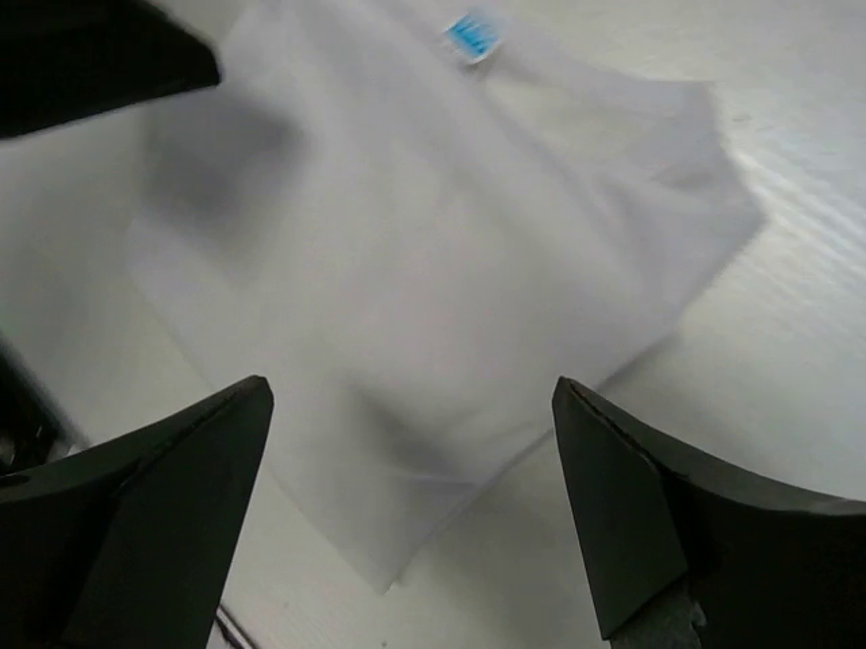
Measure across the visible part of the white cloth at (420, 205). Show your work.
Physical size: about 23.2 cm
Opposite edges: (223, 383), (579, 62)
Size in pixels = sqrt((579 - 223)^2 + (383 - 62)^2) = 479 px
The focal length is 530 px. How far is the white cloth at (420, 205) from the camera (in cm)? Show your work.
Depth = focal length * physical size / size in pixels = 530 * 23.2 / 479 = 25.7 cm
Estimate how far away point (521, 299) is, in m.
0.217
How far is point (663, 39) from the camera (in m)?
0.188
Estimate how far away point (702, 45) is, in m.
0.183
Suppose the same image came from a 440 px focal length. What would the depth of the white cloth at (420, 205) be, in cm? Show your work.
Depth = focal length * physical size / size in pixels = 440 * 23.2 / 479 = 21.3 cm
